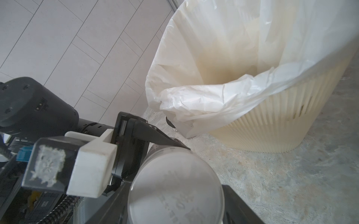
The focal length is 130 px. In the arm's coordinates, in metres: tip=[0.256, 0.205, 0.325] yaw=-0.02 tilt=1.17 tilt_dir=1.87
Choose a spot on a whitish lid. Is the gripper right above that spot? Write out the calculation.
Whitish lid: at (174, 186)
Spot straight below the gripper: (174, 190)
Offset right in the picture ≈ 0.011 m
Offset up in the picture ≈ 0.000 m
Picture right, in the arm's axes = (cos(yaw), sin(yaw)) = (cos(-0.02), sin(-0.02)) = (1.000, -0.020)
Picture up, in the arm's axes = (-sin(yaw), cos(yaw)) = (0.020, 1.000)
Move = offset right × picture right + offset up × picture up = 0.011 × (1.000, -0.020) + 0.000 × (0.020, 1.000) = (0.011, 0.000) m
Target = tip + move = (0.256, 0.205) + (0.011, 0.000) = (0.267, 0.205) m
Length of the move = √(0.011² + 0.000²) = 0.011 m
Lined up (within 0.02 m)? 0.011 < 0.02, so yes
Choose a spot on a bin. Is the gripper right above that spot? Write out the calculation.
Bin: at (272, 128)
Spot straight below the gripper: (174, 190)
Offset right in the picture ≈ 0.083 m
Offset up in the picture ≈ 0.082 m
Picture right, in the arm's axes = (cos(yaw), sin(yaw)) = (cos(-0.02), sin(-0.02)) = (1.000, -0.020)
Picture up, in the arm's axes = (-sin(yaw), cos(yaw)) = (0.020, 1.000)
Move = offset right × picture right + offset up × picture up = 0.083 × (1.000, -0.020) + 0.082 × (0.020, 1.000) = (0.085, 0.080) m
Target = tip + move = (0.256, 0.205) + (0.085, 0.080) = (0.341, 0.285) m
Length of the move = √(0.085² + 0.080²) = 0.117 m
Lined up (within 0.02 m)? 0.117 ≥ 0.02, so no
